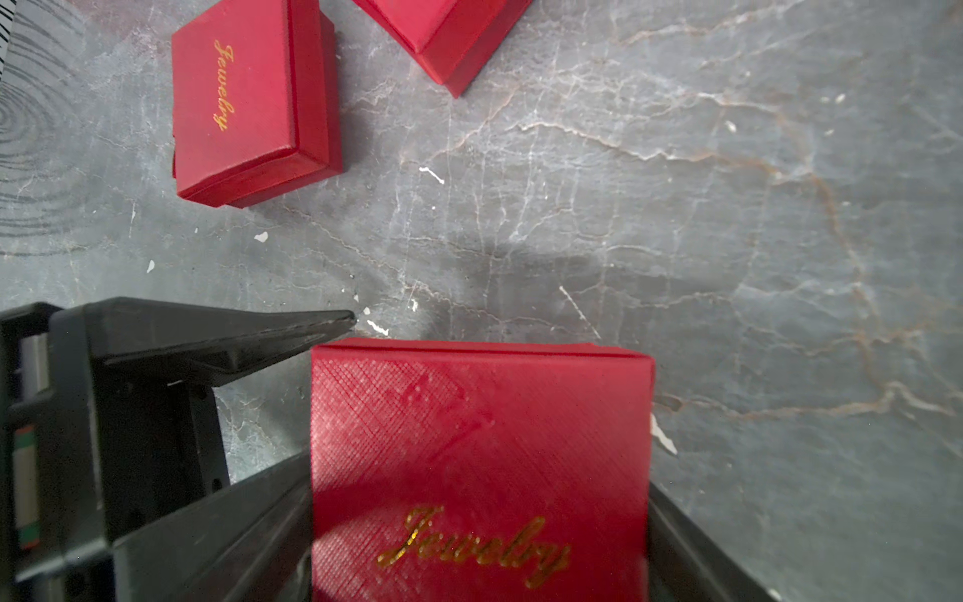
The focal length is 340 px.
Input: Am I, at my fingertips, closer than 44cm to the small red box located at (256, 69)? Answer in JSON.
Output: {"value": true}
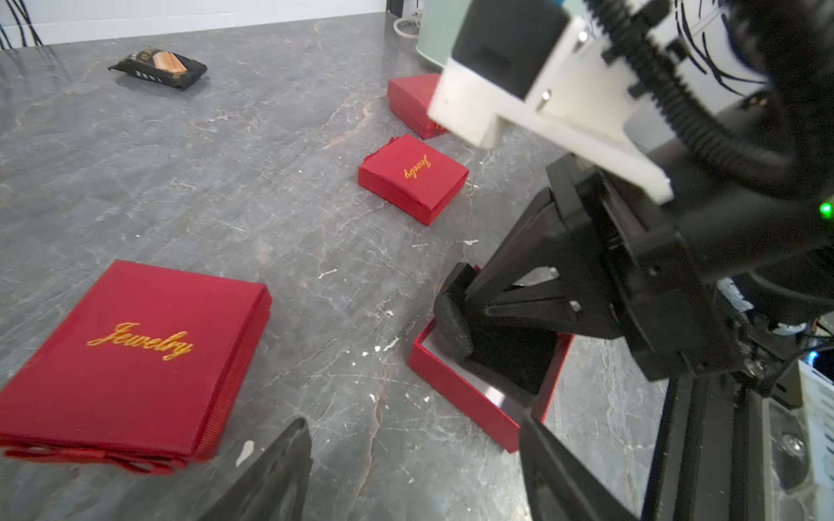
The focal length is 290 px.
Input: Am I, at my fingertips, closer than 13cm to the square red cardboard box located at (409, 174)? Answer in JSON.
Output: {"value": false}
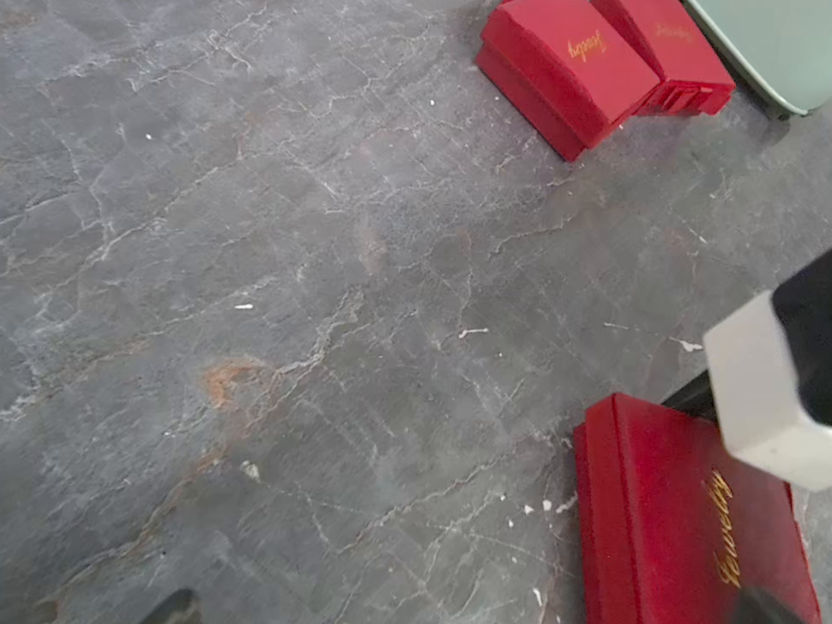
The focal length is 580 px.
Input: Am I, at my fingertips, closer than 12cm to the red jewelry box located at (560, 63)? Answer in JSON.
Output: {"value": false}
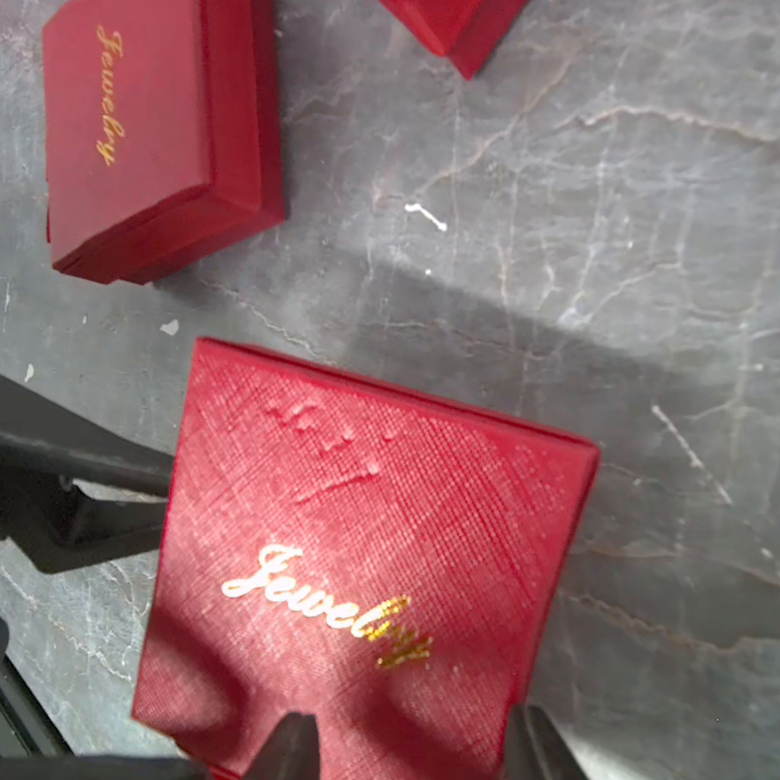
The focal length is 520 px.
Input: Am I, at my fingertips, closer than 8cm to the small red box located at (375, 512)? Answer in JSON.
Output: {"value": true}
